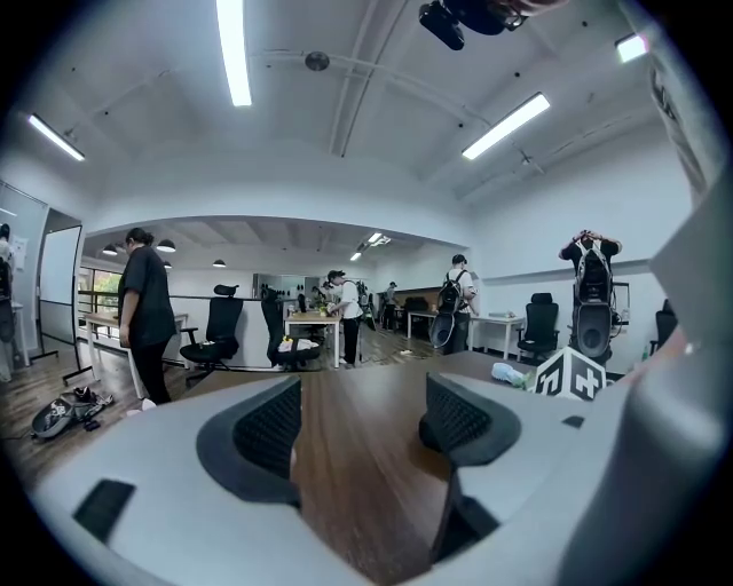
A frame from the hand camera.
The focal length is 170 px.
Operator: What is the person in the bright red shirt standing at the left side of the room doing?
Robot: The person standing at the left is wearing a dark shirt, not a bright red one, and appears to be looking downward.
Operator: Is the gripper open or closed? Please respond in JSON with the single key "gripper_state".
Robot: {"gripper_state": "open"}
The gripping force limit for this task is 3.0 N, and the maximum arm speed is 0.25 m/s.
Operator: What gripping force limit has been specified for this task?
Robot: 3.0 N
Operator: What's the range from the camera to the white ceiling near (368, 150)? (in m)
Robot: approximately 2.38 metres
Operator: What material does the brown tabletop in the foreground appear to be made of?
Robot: The tabletop appears to be made of wood or a wood-effect laminate.
